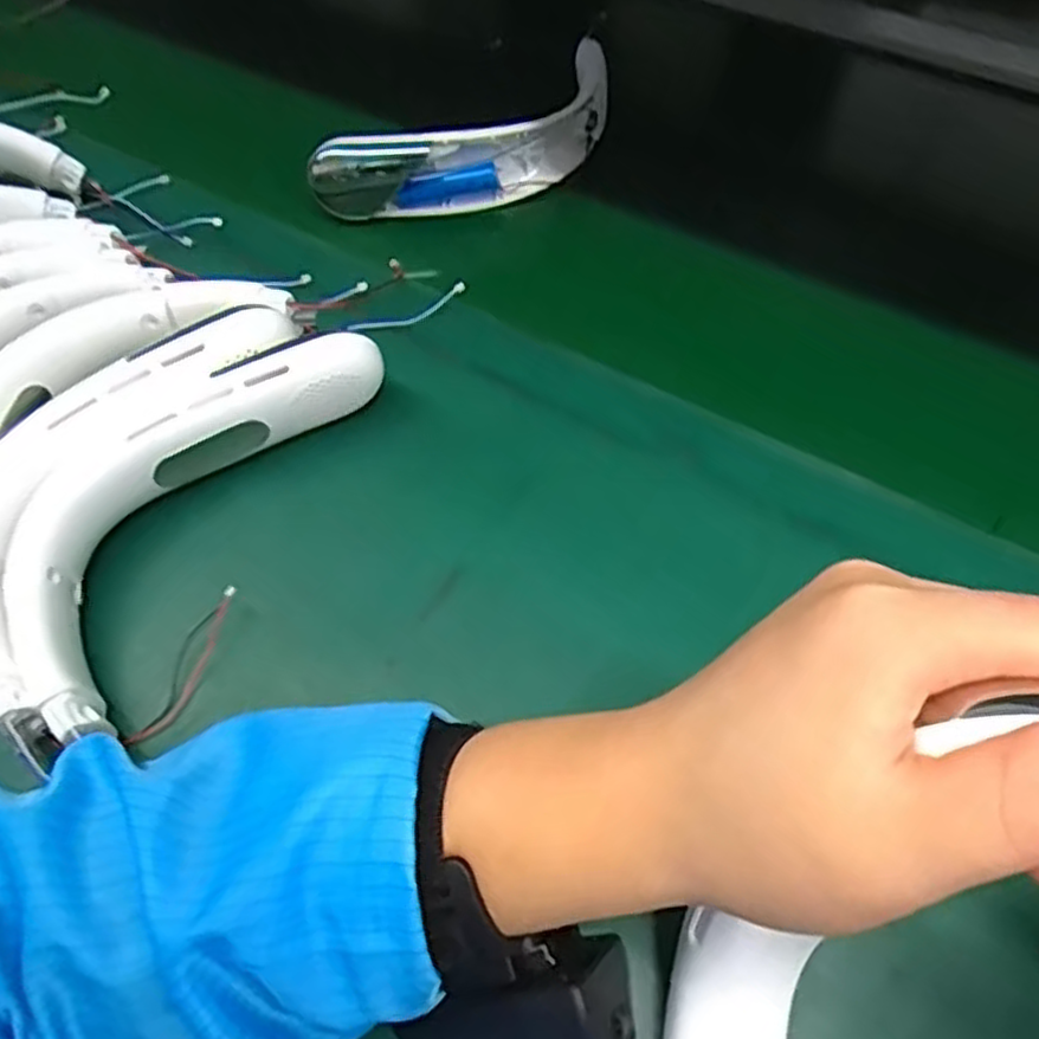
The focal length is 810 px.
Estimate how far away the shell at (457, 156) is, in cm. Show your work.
Edge pixels: (319, 204), (607, 88)
Real size ≈ 21.5 cm
Size in pixels = √((607 − 319)² + (204 − 88)²) = 310 px
Depth = focal length × real size ÷ size in pixels = 810 × 21.5 ÷ 310 = 56.2 cm
